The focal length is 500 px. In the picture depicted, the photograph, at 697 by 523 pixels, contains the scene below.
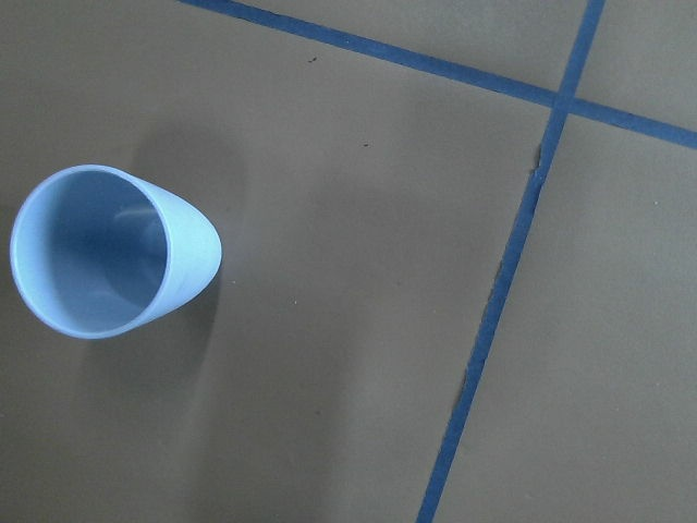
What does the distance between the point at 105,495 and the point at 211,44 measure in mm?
308

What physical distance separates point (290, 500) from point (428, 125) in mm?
258

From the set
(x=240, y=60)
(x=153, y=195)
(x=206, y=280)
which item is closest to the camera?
(x=153, y=195)

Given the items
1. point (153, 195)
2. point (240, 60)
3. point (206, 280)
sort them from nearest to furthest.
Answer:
1. point (153, 195)
2. point (206, 280)
3. point (240, 60)

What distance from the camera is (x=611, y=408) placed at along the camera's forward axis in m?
0.31

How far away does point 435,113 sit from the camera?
317 millimetres

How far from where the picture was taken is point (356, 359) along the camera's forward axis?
1.062 feet

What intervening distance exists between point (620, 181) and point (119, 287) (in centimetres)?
30.9

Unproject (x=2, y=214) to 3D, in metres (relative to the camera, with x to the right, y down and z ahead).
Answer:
(-0.235, -0.031, 0.340)

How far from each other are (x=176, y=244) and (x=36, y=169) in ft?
0.57

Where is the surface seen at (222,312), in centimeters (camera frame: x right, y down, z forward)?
(-8.3, 3.4, 33.0)

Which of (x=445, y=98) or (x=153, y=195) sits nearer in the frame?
(x=153, y=195)

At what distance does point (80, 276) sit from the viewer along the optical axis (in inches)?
10.95

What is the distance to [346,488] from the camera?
0.33 meters

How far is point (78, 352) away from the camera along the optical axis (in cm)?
33.8

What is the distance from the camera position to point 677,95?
30.5 centimetres

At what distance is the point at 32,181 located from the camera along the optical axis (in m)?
0.34

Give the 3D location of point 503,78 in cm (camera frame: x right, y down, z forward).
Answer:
(9.6, -11.2, 31.3)

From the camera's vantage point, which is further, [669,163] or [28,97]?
[28,97]

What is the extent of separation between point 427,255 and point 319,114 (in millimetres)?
113

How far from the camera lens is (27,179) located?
1.110ft

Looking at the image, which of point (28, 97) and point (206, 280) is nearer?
point (206, 280)

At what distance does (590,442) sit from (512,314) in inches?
3.69
